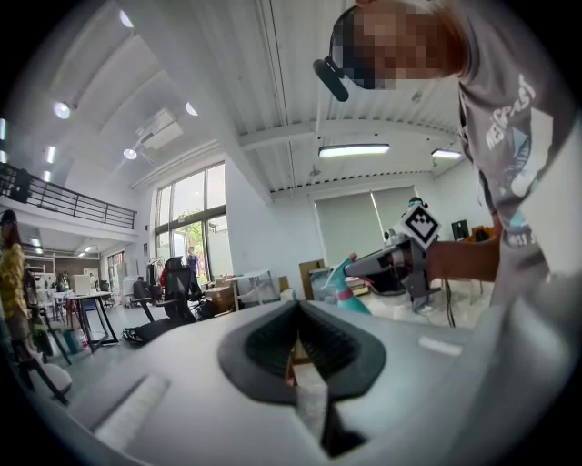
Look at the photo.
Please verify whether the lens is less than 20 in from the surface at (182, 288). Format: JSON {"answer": false}
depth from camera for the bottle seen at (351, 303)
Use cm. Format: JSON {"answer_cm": 22}
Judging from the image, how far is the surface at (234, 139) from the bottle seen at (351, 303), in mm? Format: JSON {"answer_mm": 1868}
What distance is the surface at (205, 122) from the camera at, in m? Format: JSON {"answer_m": 1.02}
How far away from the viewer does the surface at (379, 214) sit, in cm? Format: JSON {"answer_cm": 365}
